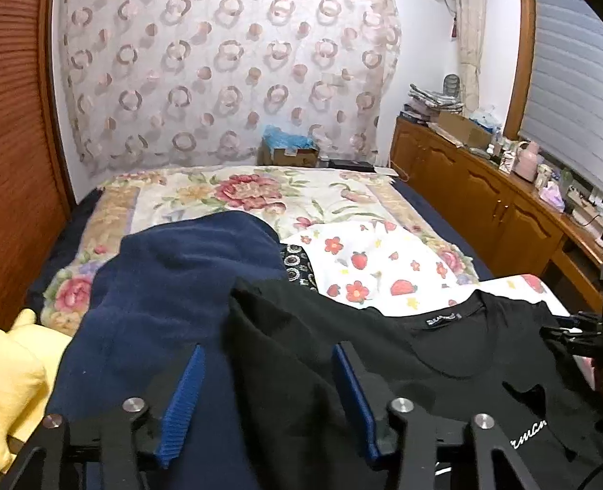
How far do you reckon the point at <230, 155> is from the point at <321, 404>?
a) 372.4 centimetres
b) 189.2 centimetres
b
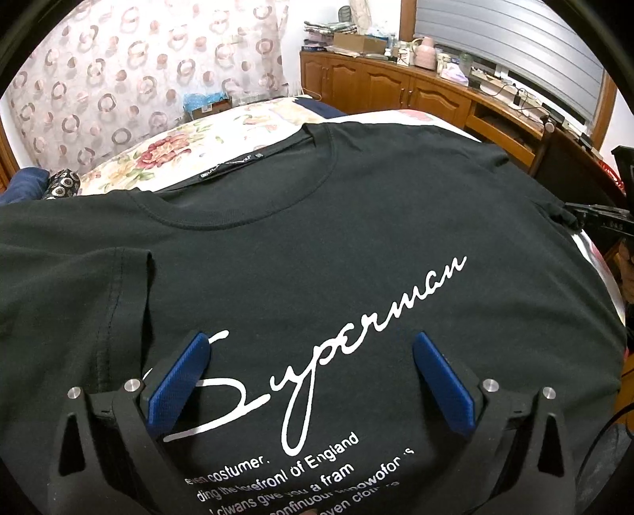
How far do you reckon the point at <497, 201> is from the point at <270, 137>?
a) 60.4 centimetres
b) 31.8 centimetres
a
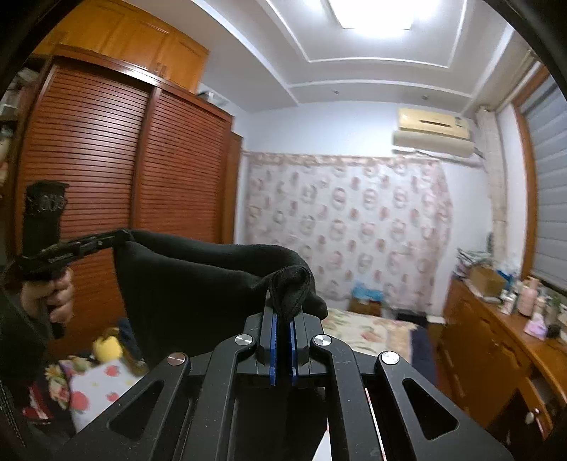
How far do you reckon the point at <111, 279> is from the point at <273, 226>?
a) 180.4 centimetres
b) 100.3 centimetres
a
